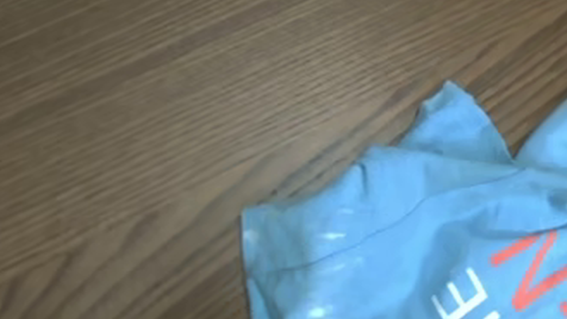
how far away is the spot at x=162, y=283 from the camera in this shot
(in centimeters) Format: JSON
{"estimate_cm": 35.3}
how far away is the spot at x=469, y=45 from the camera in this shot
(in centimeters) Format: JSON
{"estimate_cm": 38.6}
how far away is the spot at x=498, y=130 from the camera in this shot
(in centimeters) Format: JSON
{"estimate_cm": 37.2}
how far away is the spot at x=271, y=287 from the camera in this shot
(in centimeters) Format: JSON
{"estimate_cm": 34.4}
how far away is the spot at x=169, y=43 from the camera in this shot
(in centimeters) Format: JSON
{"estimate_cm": 38.6}
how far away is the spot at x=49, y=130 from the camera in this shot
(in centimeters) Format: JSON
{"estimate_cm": 37.4}
